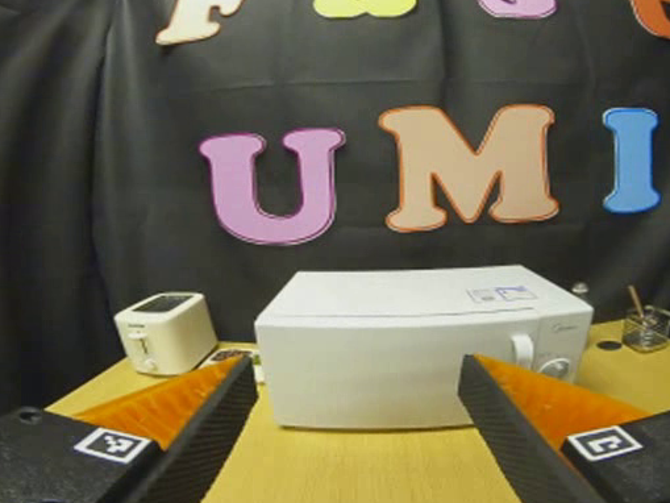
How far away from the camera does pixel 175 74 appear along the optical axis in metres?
0.780

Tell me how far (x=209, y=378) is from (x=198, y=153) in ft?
2.496

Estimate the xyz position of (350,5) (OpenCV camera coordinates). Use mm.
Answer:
(25, -557, 711)

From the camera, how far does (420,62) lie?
0.728 meters

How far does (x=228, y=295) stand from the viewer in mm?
847

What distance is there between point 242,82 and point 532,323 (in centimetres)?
71.8

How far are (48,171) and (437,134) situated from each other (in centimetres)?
82.5

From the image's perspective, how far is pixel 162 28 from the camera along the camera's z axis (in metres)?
0.766

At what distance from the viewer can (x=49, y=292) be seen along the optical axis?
77.3cm

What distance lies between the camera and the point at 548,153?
71.1cm

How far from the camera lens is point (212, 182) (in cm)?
81.1

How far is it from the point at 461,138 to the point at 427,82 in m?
0.144

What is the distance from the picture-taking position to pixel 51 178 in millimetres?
762

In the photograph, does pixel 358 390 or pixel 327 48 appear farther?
pixel 327 48

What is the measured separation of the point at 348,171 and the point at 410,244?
195 mm

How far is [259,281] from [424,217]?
0.353 m

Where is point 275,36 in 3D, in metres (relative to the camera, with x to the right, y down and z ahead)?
(-0.129, -0.495, 0.750)

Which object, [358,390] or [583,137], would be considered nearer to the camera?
[358,390]

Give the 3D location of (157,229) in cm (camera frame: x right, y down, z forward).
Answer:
(-37.7, -4.3, 83.6)

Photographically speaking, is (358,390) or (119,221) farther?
(119,221)

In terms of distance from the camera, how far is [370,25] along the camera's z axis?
726 millimetres
